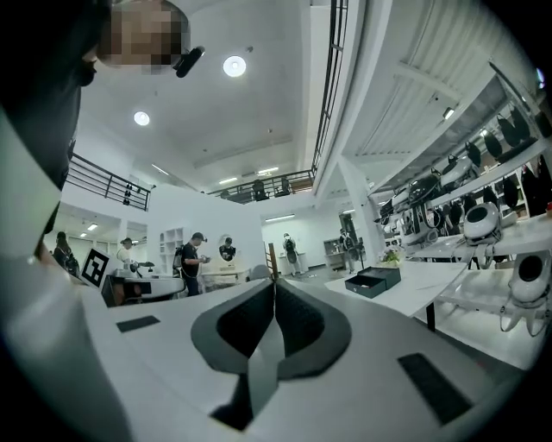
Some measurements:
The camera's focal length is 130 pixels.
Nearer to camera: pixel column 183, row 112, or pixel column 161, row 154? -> Pixel column 183, row 112
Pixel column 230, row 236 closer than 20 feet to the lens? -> Yes
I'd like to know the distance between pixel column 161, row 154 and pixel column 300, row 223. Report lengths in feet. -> 22.3 feet
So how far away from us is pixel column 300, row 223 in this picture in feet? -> 17.5 feet
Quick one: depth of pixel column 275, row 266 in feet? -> 13.4 feet
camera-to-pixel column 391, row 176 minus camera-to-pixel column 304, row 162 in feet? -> -15.9 feet
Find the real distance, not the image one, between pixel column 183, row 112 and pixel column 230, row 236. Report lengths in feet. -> 14.4 feet
